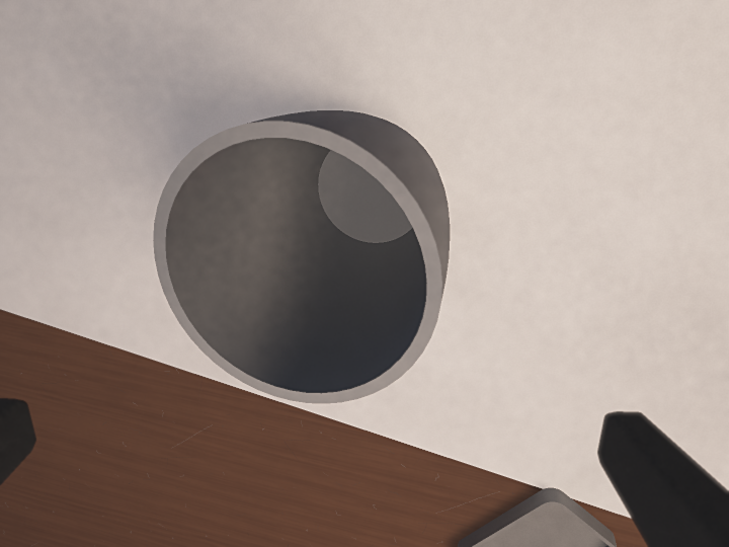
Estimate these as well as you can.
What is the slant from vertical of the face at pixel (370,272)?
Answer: 12°
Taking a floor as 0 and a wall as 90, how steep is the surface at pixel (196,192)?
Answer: 90°
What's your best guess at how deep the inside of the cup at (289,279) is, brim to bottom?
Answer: 11.3 centimeters
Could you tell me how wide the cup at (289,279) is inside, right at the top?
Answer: 8.6 centimeters
